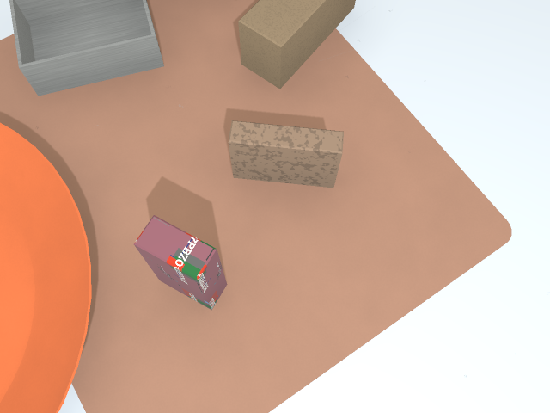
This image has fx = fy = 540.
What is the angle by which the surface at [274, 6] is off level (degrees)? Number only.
0
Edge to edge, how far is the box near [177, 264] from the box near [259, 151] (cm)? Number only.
5.7
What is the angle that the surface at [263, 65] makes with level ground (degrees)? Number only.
90
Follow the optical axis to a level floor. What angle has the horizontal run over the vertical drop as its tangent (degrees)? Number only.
23
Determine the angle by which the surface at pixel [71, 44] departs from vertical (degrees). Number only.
90
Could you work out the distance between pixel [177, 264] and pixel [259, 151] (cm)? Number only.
8.3
